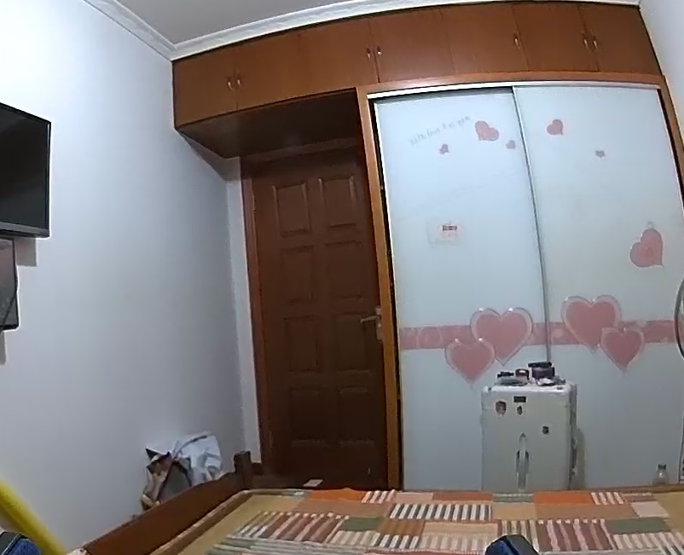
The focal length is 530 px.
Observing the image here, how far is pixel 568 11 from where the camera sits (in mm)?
2300

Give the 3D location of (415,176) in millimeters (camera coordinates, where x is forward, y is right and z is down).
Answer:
(2463, 353, -483)

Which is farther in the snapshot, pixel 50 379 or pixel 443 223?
pixel 443 223

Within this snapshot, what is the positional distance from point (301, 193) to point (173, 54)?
3.765ft

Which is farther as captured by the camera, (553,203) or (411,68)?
(411,68)

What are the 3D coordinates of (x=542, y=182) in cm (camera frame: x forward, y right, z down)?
(230.5, 92.9, -46.9)

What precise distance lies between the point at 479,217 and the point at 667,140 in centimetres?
108.1

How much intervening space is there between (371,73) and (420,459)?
1.871 meters

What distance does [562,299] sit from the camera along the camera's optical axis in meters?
2.240

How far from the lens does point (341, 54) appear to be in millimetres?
2550

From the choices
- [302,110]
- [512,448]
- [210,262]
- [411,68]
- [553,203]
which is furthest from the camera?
[210,262]

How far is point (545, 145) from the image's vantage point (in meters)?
2.312

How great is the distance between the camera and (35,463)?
1441 millimetres

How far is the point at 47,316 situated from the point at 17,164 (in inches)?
21.70

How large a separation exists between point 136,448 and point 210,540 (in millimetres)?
1009

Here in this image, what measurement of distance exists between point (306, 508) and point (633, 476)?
162.5 centimetres

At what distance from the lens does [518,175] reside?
2.340 m

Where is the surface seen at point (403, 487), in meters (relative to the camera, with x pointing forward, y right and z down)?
(2.322, 0.309, 0.962)

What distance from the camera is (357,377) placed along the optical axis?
9.932 feet

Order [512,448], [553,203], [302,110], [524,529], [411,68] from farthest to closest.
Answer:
[302,110]
[411,68]
[553,203]
[512,448]
[524,529]

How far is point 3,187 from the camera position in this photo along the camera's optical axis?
4.557 feet

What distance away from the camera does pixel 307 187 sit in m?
3.228

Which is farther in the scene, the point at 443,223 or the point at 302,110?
the point at 302,110
